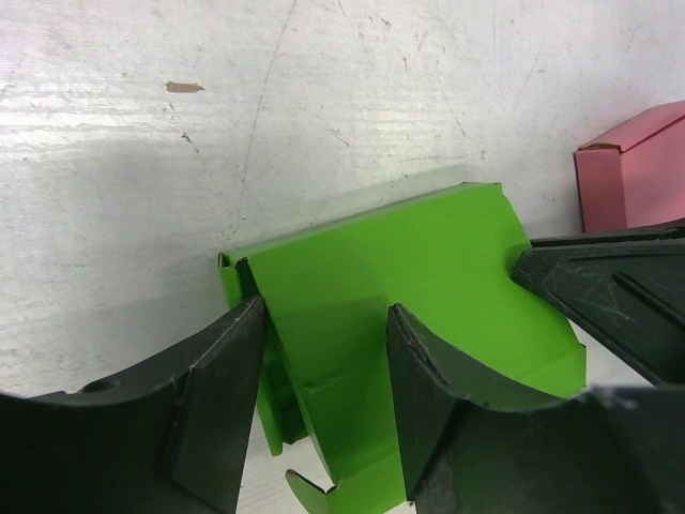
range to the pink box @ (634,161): 235 millimeters.
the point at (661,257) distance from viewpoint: 141 millimeters.
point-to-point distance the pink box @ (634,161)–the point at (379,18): 167 millimeters.
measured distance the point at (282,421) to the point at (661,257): 148 millimeters.
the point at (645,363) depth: 147 millimeters.
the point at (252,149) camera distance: 162 millimeters.
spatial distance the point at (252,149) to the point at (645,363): 164 millimeters.
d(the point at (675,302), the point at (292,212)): 142 millimeters.
